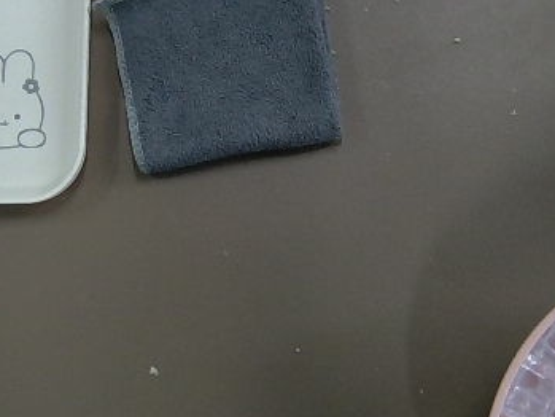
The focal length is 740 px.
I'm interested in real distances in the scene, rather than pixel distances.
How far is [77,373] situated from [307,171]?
0.587 ft

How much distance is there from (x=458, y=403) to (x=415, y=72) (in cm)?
18.5

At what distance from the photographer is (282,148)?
0.43 meters

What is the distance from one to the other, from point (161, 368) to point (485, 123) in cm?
23.0

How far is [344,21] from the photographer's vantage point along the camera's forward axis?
435 millimetres

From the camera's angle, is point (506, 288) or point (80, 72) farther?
point (80, 72)

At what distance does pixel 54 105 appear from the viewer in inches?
17.60

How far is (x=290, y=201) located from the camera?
42.5 cm

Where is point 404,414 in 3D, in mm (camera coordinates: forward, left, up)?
(403, -68, -111)

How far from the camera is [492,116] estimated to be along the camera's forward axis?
0.42 meters

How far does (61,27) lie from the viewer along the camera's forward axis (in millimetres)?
453

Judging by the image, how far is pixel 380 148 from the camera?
0.42 m

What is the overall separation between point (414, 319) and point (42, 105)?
256 mm

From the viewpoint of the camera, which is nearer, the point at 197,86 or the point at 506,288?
the point at 506,288

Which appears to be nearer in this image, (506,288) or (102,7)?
(506,288)

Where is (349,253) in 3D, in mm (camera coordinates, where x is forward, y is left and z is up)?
(417, -40, -26)

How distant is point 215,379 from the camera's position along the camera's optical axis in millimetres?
417

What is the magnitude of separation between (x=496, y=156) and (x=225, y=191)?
154 mm

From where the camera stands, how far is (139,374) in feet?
1.38

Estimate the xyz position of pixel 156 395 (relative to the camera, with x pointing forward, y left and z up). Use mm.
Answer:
(419, 69, -107)

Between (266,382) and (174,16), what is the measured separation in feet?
0.73
